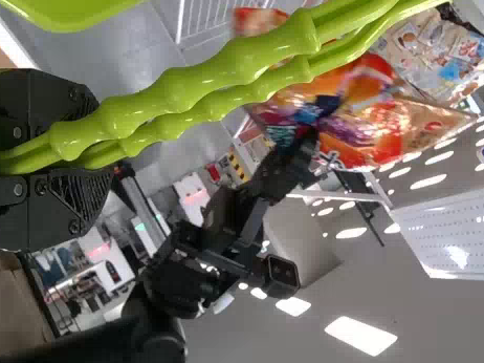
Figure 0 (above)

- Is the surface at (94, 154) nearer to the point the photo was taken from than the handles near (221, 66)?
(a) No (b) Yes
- (a) No
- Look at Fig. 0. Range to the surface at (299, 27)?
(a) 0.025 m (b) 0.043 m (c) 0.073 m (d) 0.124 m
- (d) 0.124 m
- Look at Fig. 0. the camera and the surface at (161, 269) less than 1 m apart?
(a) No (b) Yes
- (b) Yes
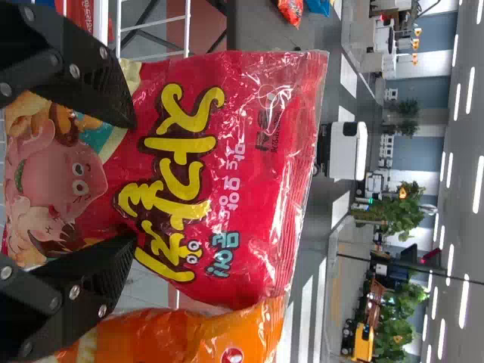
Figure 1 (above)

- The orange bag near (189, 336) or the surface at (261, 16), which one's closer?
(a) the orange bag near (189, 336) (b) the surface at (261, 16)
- (a) the orange bag near (189, 336)
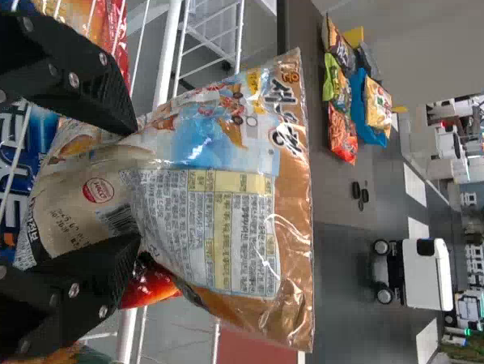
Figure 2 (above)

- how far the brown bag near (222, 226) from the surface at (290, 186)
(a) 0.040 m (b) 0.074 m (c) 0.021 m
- (a) 0.040 m
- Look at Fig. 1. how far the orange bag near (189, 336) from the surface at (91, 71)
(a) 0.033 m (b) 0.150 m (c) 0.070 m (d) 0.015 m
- (b) 0.150 m
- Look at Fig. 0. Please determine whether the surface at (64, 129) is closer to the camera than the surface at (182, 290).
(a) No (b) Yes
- (b) Yes
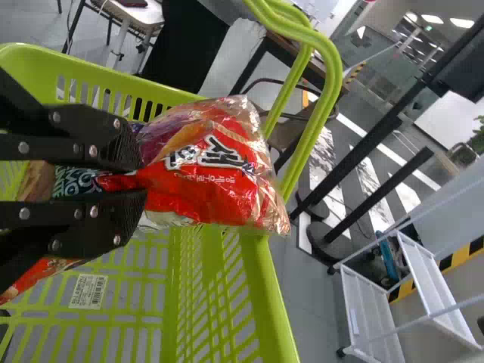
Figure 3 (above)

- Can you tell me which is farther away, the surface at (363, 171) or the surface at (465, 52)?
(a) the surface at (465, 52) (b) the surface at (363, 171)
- (b) the surface at (363, 171)
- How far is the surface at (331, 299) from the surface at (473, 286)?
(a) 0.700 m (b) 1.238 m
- (a) 0.700 m
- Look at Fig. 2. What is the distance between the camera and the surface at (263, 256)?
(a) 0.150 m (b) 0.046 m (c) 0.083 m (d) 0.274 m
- (a) 0.150 m
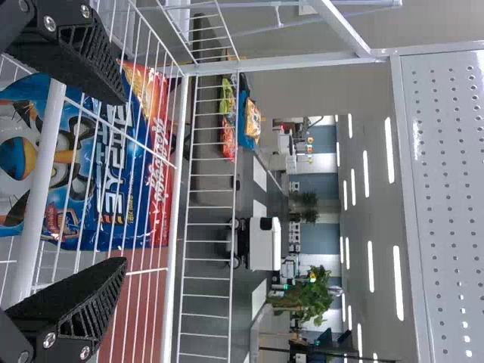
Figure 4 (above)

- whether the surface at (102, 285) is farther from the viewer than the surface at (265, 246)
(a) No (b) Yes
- (a) No
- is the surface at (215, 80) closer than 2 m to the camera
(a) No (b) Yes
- (b) Yes
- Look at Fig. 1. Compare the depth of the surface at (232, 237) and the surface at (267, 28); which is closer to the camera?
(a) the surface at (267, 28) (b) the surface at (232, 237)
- (b) the surface at (232, 237)
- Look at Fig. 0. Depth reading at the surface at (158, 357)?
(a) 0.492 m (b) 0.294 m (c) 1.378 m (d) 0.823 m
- (a) 0.492 m
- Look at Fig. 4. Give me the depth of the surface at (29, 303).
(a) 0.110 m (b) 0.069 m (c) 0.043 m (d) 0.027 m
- (a) 0.110 m
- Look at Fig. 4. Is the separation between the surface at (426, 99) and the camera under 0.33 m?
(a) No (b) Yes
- (a) No
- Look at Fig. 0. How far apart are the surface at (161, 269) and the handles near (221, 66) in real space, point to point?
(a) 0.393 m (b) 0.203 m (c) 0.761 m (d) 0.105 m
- (a) 0.393 m
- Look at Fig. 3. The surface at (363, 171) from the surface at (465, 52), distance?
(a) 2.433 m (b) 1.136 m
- (a) 2.433 m
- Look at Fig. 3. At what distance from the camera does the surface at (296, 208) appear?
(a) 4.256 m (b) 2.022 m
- (b) 2.022 m
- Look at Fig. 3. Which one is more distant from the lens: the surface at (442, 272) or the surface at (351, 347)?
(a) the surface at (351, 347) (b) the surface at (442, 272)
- (b) the surface at (442, 272)
